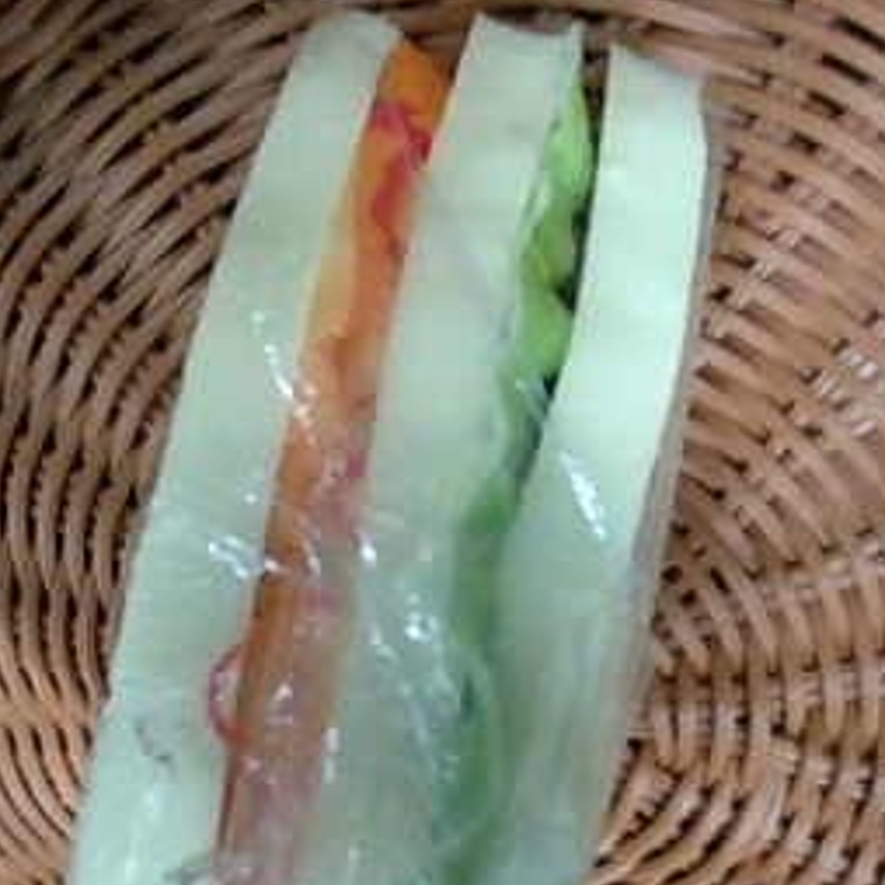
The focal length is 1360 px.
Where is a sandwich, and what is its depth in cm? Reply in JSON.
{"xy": [374, 681], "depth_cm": 11.9}
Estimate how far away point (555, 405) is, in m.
0.13
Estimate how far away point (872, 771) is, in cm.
19.4
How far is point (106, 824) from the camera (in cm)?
11.9
